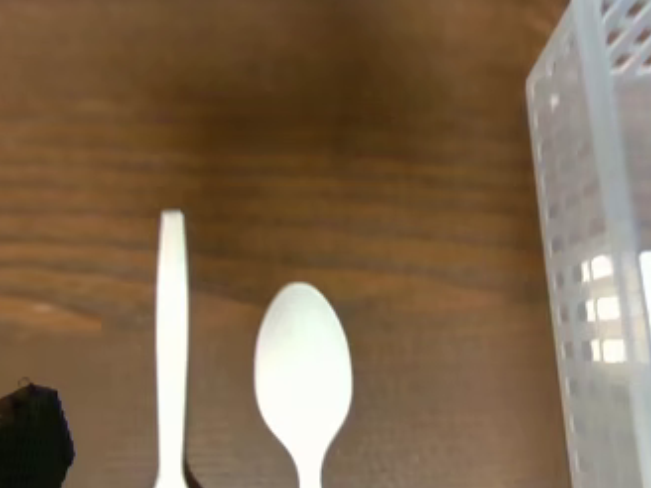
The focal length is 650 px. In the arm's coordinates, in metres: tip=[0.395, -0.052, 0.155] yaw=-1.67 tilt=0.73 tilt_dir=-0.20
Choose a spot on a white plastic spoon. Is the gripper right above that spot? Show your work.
White plastic spoon: pixel (300, 354)
Going straight down, the gripper lands at: (317, 393)
Offset right in the picture ≈ -0.007 m
Offset up in the picture ≈ 0.014 m
Picture right, in the arm's axes = (cos(yaw), sin(yaw)) = (cos(-1.67), sin(-1.67)) = (-0.099, -0.995)
Picture up, in the arm's axes = (-sin(yaw), cos(yaw)) = (0.995, -0.099)
Move = offset right · picture right + offset up · picture up = -0.007 · (-0.099, -0.995) + 0.014 · (0.995, -0.099) = (0.015, 0.006) m
Target = tip + move = (0.395, -0.052) + (0.015, 0.006) = (0.410, -0.046) m
Length of the move = √(0.015² + 0.006²) = 0.016 m
Lined up (within 0.02 m)? 0.016 < 0.02, so yes
